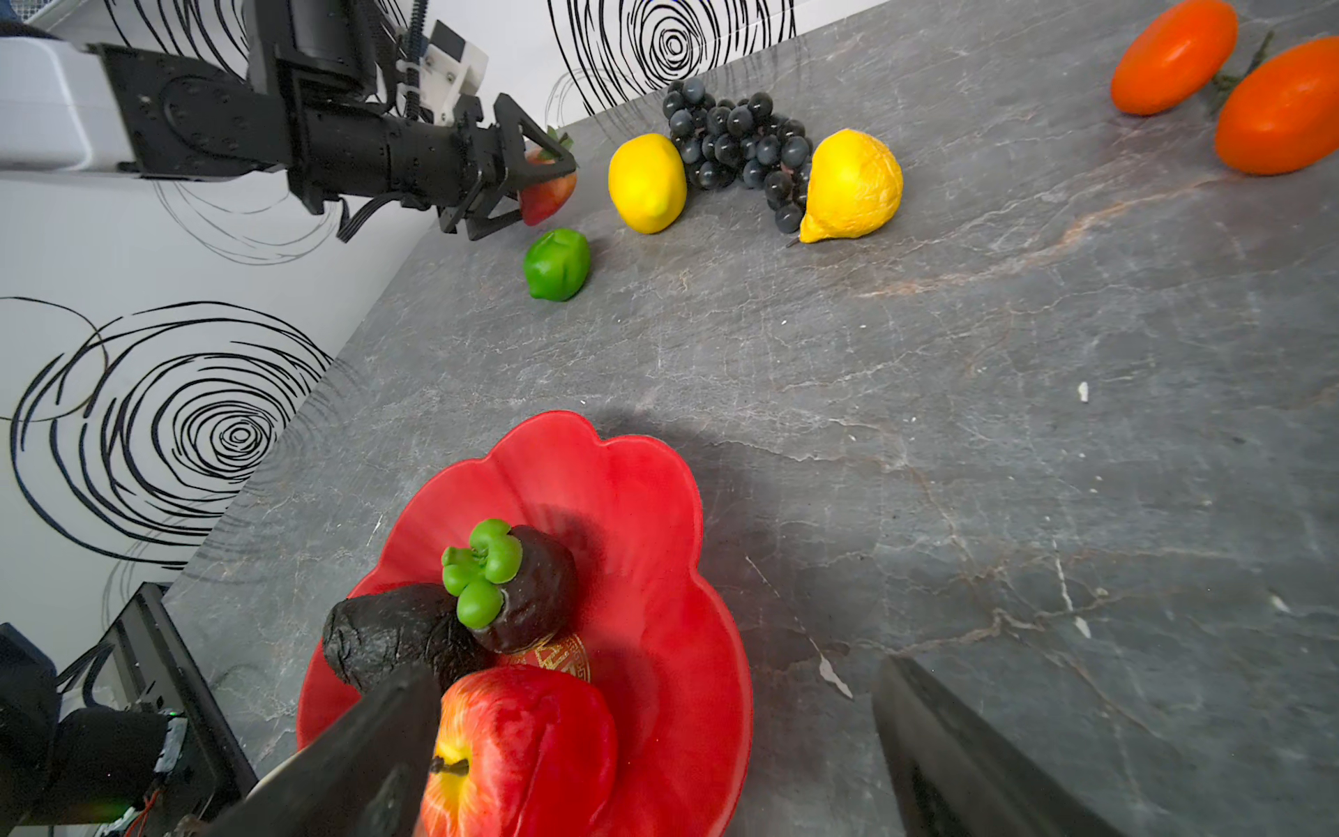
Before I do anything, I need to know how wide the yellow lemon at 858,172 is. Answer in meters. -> It measures about 0.051 m.
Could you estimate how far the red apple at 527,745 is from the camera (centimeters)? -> Approximately 16.5 cm.
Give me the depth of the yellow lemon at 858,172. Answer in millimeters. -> About 256 mm from the camera.
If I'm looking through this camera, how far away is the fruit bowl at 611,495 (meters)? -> About 0.251 m.
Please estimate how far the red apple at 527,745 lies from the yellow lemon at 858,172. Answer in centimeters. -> That's roughly 29.5 cm.
